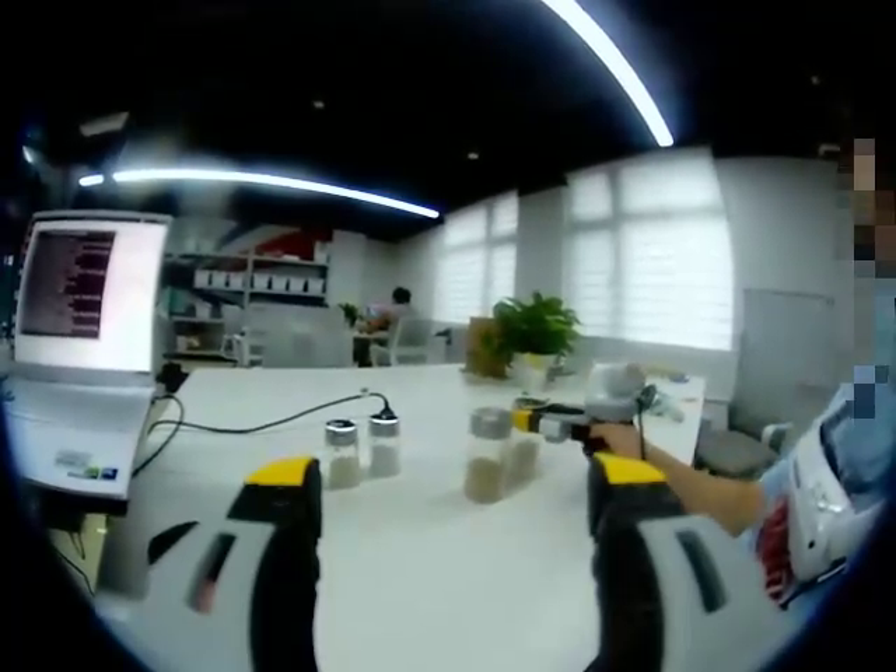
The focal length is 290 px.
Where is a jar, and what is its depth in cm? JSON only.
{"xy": [490, 423], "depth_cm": 34.0}
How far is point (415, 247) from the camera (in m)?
5.223
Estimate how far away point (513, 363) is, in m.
1.140
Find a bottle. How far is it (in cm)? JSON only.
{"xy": [384, 423], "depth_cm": 39.0}
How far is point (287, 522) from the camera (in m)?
0.060
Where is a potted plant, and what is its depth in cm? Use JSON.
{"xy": [536, 332], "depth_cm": 106.5}
